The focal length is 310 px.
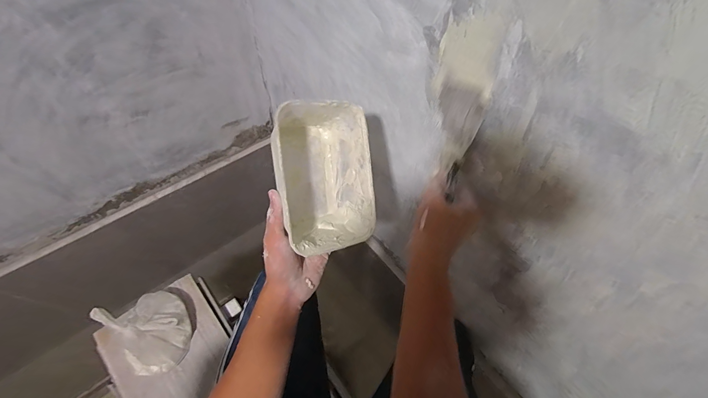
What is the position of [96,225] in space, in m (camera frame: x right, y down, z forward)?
(-0.682, 0.070, 0.829)

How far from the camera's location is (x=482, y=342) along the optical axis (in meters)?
0.674

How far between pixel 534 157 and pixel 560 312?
0.244 metres

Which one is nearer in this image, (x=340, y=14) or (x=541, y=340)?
(x=340, y=14)

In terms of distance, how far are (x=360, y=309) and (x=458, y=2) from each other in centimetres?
157.0

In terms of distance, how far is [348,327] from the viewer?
1.671m

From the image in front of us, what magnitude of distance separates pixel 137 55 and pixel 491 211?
27.64 inches

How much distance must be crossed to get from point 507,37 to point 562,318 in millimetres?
384

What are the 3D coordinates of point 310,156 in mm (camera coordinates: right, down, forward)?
(-58, -57, 422)

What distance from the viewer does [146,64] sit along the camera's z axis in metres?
0.632

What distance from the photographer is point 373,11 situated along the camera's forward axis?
401 mm

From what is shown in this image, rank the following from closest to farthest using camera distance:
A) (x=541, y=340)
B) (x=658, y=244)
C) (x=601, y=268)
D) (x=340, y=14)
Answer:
(x=658, y=244)
(x=601, y=268)
(x=340, y=14)
(x=541, y=340)

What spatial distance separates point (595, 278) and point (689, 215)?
13.0 centimetres

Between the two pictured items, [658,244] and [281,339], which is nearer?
[658,244]

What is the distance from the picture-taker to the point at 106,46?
22.40 inches

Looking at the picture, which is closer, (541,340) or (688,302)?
(688,302)

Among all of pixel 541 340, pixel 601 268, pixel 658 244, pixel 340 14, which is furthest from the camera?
pixel 541 340

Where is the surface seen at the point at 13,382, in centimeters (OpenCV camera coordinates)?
(-118.7, 64.0, 109.2)

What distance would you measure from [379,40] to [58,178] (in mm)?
758

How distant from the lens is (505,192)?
1.303ft

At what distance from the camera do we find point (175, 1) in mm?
576

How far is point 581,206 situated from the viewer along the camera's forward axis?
0.327 meters

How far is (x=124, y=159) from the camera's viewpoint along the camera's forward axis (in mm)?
752
